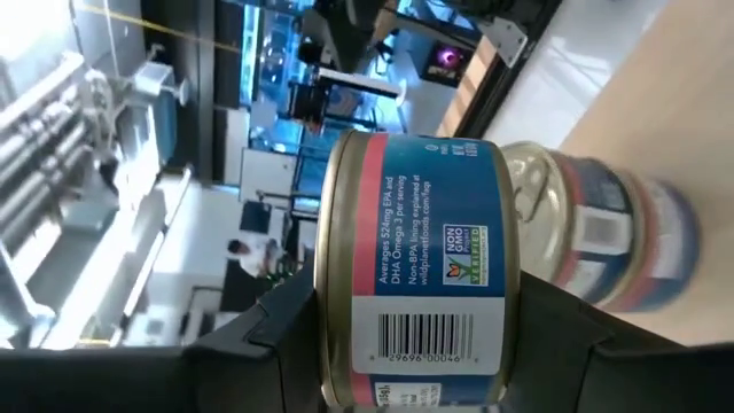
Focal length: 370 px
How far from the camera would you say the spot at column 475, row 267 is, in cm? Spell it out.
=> eight centimetres
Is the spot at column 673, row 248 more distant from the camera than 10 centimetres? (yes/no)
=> yes
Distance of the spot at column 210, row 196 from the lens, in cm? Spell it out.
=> four hundred seventy-two centimetres
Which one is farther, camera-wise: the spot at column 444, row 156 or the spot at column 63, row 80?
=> the spot at column 63, row 80
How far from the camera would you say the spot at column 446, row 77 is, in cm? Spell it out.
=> two hundred twenty-four centimetres
